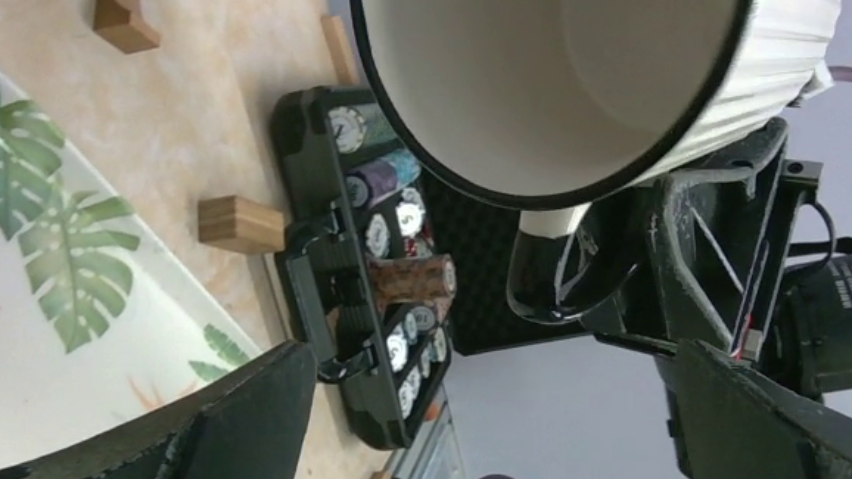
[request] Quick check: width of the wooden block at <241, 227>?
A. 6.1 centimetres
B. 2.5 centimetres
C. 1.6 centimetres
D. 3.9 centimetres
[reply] D.
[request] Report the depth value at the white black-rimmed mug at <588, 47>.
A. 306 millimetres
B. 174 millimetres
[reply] B.
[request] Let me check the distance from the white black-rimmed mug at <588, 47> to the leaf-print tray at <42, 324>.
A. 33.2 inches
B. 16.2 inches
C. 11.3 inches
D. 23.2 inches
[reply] C.
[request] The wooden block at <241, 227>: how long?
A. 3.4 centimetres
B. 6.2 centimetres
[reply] B.
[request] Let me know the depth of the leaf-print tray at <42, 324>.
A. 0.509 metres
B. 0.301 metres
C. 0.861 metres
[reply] B.
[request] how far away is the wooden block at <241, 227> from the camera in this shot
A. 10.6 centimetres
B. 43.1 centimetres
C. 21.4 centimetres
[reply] B.
